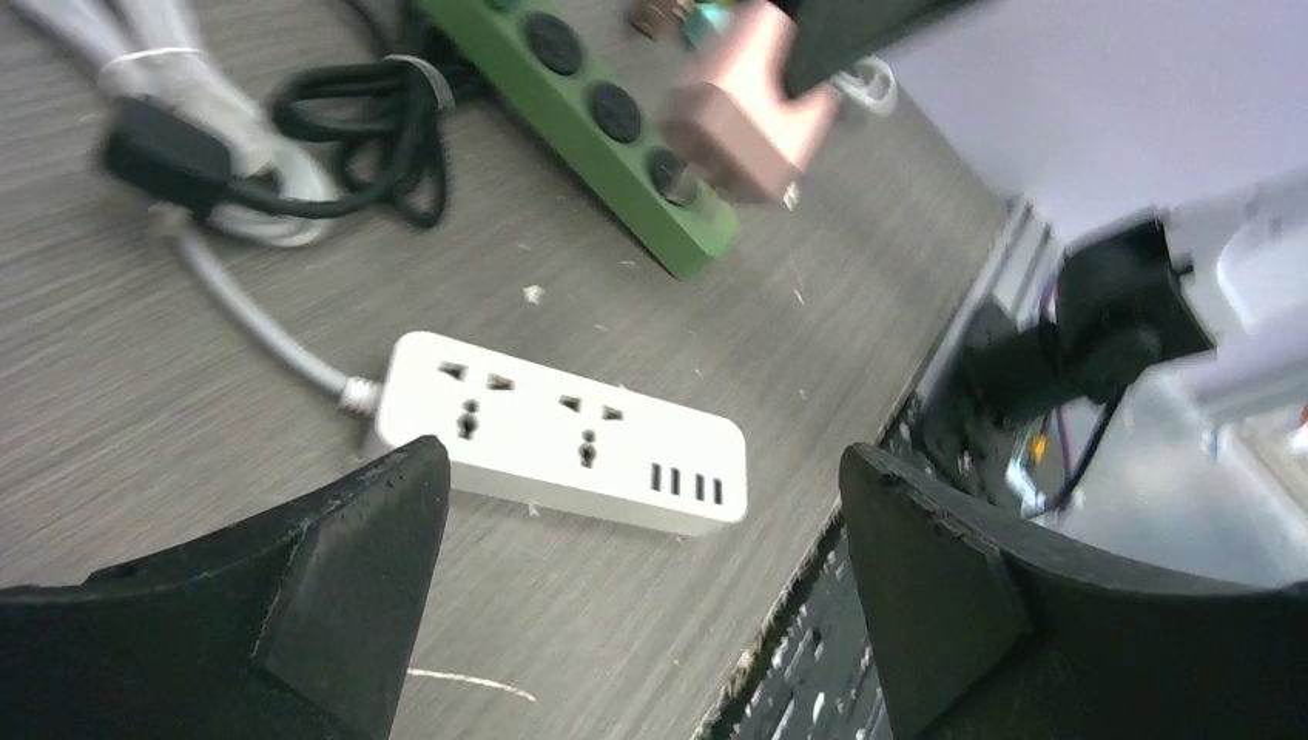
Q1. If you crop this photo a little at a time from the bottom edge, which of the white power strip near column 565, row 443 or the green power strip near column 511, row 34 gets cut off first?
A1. the white power strip

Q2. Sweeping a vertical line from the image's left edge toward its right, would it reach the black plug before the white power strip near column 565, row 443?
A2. yes

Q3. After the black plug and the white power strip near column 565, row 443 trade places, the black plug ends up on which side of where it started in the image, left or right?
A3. right

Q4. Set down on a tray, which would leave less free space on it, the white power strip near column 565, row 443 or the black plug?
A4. the white power strip

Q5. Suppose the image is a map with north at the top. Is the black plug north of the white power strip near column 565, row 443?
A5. yes

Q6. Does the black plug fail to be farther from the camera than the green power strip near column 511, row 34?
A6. yes

